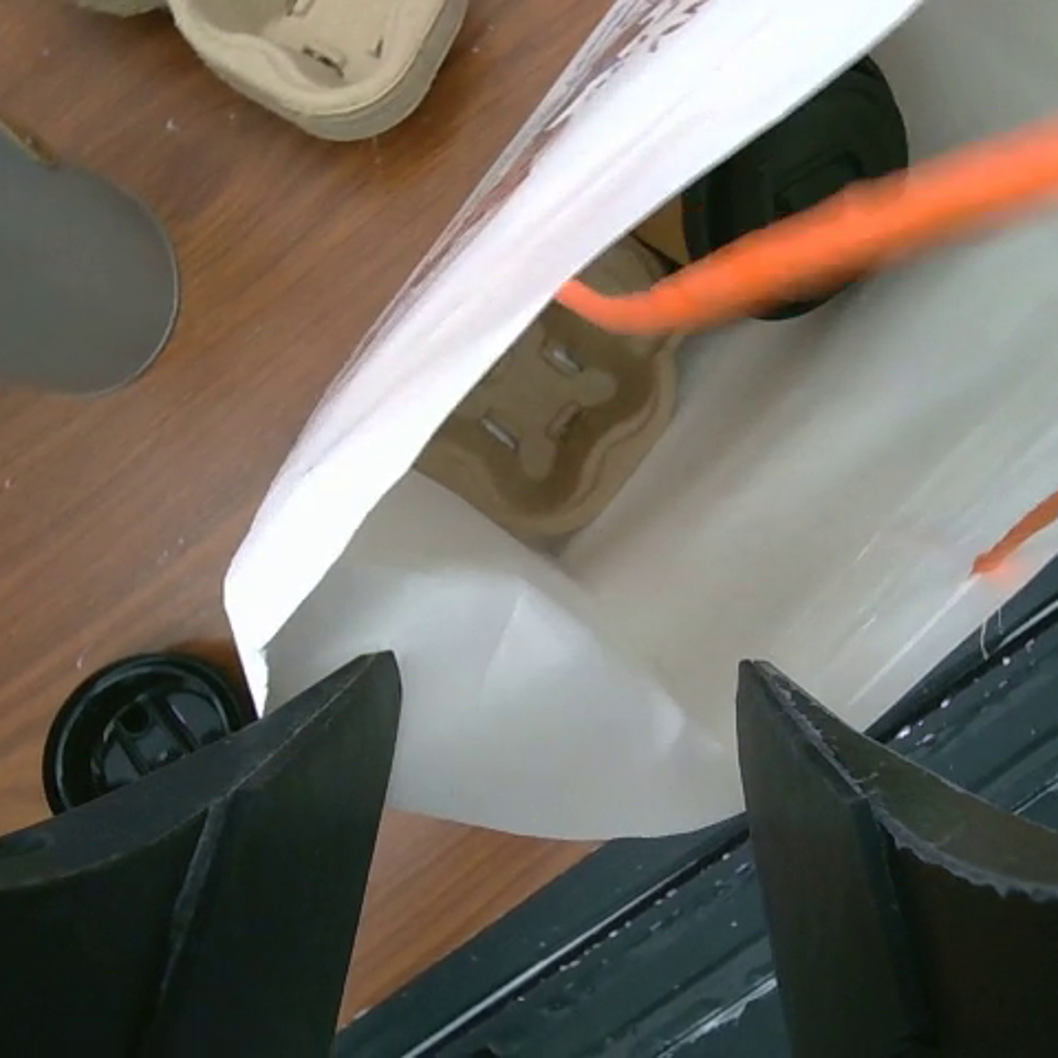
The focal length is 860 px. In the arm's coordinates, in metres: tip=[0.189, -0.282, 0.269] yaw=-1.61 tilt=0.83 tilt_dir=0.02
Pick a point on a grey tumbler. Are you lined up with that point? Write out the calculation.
Grey tumbler: at (36, 281)
Where the gripper would land if it went straight down: (618, 580)
Offset right in the picture ≈ -0.213 m
Offset up in the picture ≈ 0.116 m
Picture right, in the arm's axes = (cos(yaw), sin(yaw)) = (cos(-1.61), sin(-1.61)) = (-0.039, -0.999)
Picture up, in the arm's axes = (-sin(yaw), cos(yaw)) = (0.999, -0.039)
Move = offset right * picture right + offset up * picture up = -0.213 * (-0.039, -0.999) + 0.116 * (0.999, -0.039) = (0.124, 0.208) m
New position = tip + move = (0.189, -0.282) + (0.124, 0.208) = (0.313, -0.074) m
Length of the move = sqrt(0.124^2 + 0.208^2) = 0.242 m
Lined up (within 0.02 m)? 0.242 >= 0.02, so no
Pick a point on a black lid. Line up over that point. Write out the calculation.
Black lid: at (144, 710)
Where the gripper would land if it went straight down: (618, 580)
Offset right in the picture ≈ -0.219 m
Offset up in the picture ≈ -0.061 m
Picture right, in the arm's axes = (cos(yaw), sin(yaw)) = (cos(-1.61), sin(-1.61)) = (-0.039, -0.999)
Picture up, in the arm's axes = (-sin(yaw), cos(yaw)) = (0.999, -0.039)
Move = offset right * picture right + offset up * picture up = -0.219 * (-0.039, -0.999) + (-0.061) * (0.999, -0.039) = (-0.052, 0.221) m
New position = tip + move = (0.189, -0.282) + (-0.052, 0.221) = (0.137, -0.061) m
Length of the move = sqrt((-0.052)^2 + 0.221^2) = 0.227 m
Lined up before moving (within 0.02 m)? 0.227 >= 0.02, so no
